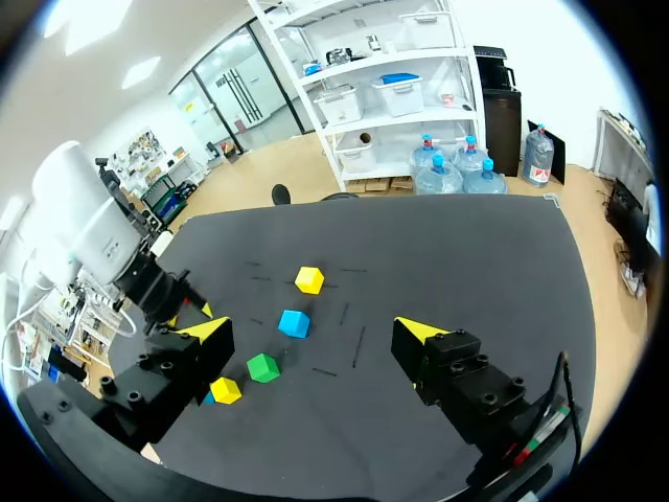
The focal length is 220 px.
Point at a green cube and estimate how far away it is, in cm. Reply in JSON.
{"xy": [263, 370], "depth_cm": 24.8}
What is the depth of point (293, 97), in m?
2.87
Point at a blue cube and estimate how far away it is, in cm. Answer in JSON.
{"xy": [294, 324], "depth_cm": 28.2}
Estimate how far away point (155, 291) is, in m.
0.23
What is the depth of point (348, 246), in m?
0.38
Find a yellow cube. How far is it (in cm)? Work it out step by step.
Location: (309, 279)
Opposite edges: (305, 292), (314, 267)
Size in the image = sqrt((314 - 305)^2 + (292 - 267)^2) = 27 px
Real size: about 4.1 cm
Depth = focal length * real size / size in the image = 220 * 4.1 / 27 = 33.4 cm
